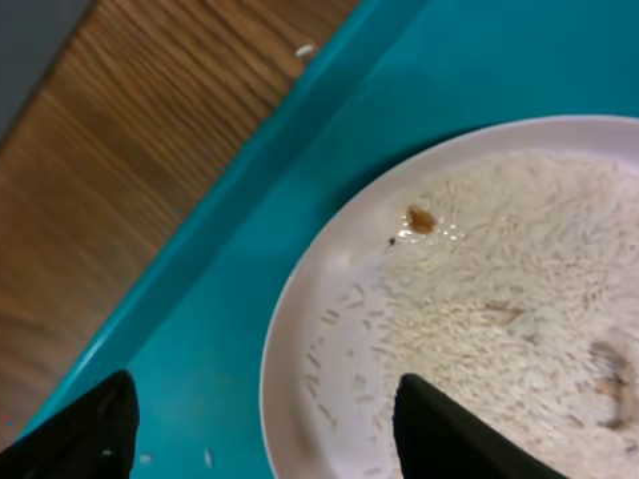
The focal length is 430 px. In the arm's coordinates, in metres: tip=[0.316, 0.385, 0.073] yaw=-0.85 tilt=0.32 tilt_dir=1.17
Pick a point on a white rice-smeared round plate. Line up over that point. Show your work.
White rice-smeared round plate: at (507, 306)
Spot straight below the gripper: (290, 305)
Error right in the image ≈ 0.076 m
Error up in the image ≈ 0.004 m
Image right, in the arm's axes = (cos(yaw), sin(yaw)) = (cos(-0.85), sin(-0.85)) = (0.660, -0.751)
Image up, in the arm's axes = (-sin(yaw), cos(yaw)) = (0.751, 0.660)
Move = error right * image right + error up * image up = 0.076 * (0.660, -0.751) + 0.004 * (0.751, 0.660) = (0.053, -0.054) m
Target = tip + move = (0.316, 0.385) + (0.053, -0.054) = (0.369, 0.331) m
Length of the move = sqrt(0.053^2 + (-0.054)^2) = 0.076 m
Lined up already (within 0.02 m)? 0.076 >= 0.02, so no
